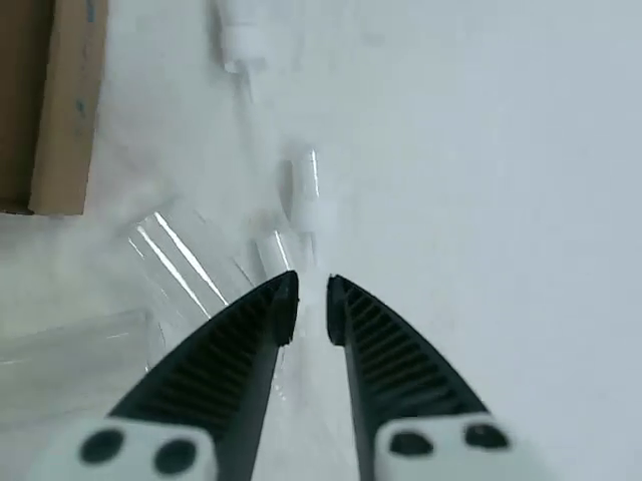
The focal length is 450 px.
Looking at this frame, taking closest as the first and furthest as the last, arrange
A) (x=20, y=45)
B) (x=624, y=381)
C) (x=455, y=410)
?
(x=455, y=410) → (x=20, y=45) → (x=624, y=381)

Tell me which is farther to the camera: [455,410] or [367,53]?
[367,53]

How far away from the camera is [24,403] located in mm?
222

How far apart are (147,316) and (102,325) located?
2.2 centimetres

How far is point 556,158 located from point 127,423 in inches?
11.14

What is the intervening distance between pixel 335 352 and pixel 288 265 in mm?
57

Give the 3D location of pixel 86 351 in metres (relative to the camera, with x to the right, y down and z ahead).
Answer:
(-0.122, 0.056, 0.228)

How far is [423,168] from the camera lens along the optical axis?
266 millimetres

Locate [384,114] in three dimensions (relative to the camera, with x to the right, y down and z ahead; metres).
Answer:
(0.032, -0.073, 0.262)

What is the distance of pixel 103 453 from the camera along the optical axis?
2.83 inches

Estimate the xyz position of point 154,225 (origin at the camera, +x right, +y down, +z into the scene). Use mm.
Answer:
(-91, -8, 237)

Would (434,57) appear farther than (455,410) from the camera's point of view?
Yes

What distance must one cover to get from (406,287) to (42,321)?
19.2cm

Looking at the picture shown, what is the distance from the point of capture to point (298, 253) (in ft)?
0.81

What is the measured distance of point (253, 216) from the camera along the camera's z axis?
9.68 inches

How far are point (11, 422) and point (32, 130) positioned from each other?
144mm

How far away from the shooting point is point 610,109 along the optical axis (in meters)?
0.29

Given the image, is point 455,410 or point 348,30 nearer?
point 455,410

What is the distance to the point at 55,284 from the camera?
22.6 centimetres

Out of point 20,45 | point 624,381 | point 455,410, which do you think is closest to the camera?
point 455,410

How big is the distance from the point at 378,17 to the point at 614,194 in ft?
0.61

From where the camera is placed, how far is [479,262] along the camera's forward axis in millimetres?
273

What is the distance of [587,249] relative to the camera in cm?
28.7
